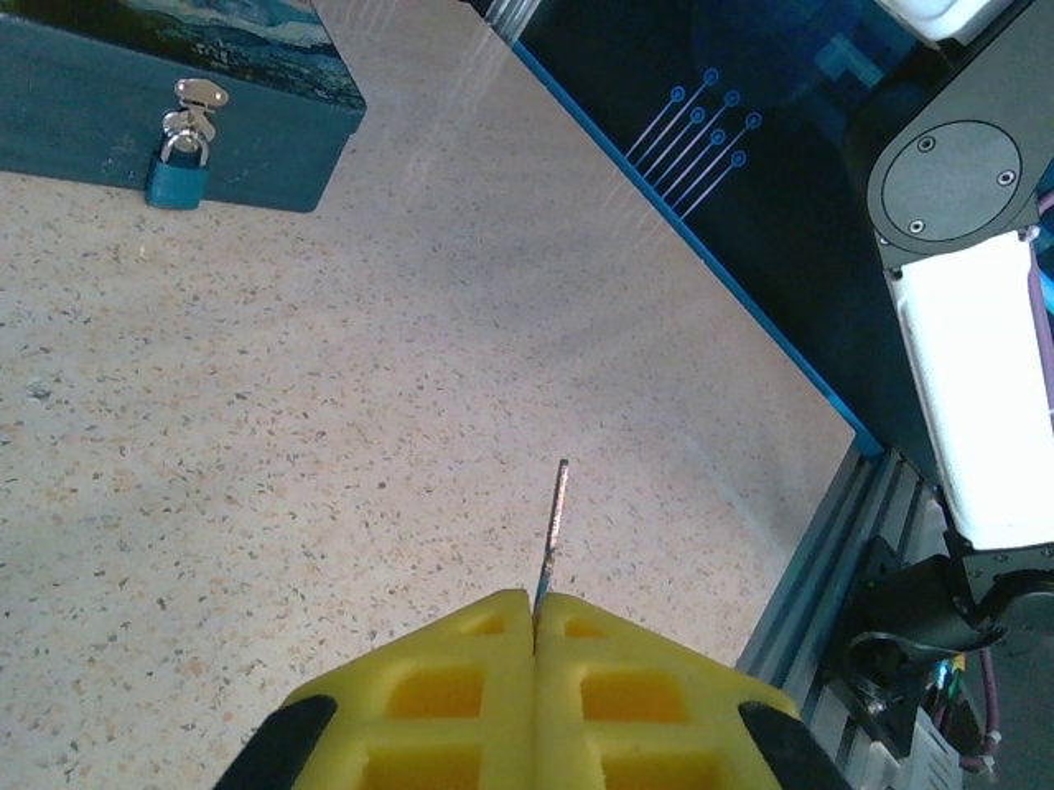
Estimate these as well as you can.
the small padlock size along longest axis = 41 mm
